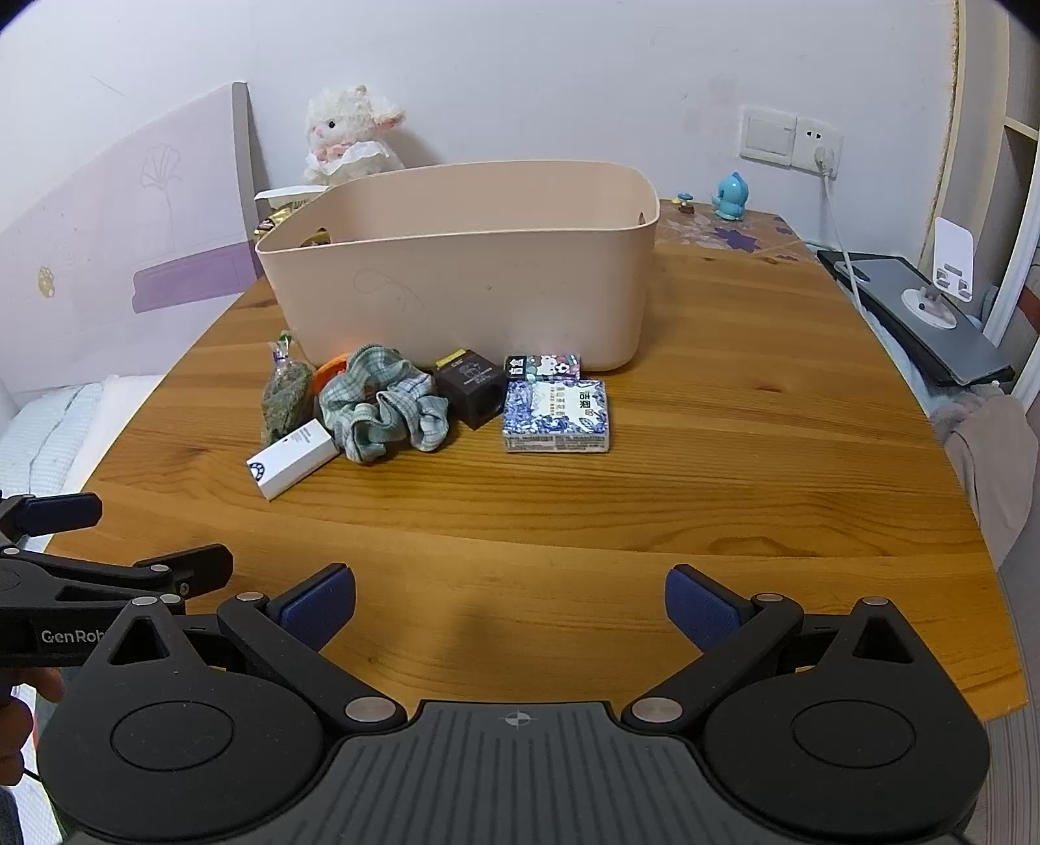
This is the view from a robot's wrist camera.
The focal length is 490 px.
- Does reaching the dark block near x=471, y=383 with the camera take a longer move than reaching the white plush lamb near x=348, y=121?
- no
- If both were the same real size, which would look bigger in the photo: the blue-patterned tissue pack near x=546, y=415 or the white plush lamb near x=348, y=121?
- the blue-patterned tissue pack
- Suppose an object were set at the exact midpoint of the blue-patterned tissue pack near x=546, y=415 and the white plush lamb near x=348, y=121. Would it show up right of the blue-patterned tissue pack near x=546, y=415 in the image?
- no
